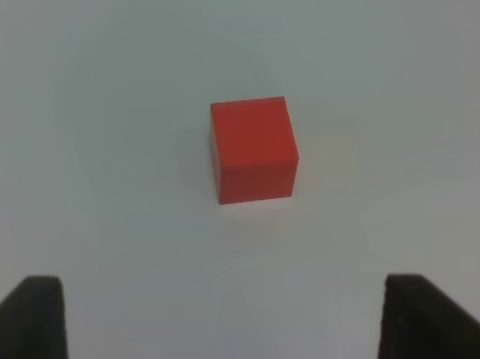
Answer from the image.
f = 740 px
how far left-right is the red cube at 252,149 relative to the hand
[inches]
0.7 inches right
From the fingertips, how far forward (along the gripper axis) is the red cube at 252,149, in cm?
about 21.6 centimetres
